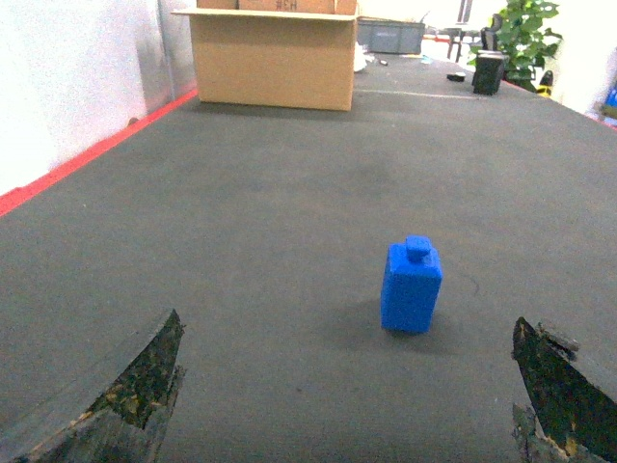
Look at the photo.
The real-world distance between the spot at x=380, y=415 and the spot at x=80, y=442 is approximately 28 cm.
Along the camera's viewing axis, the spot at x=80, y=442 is 6 cm out.
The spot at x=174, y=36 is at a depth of 121 cm.
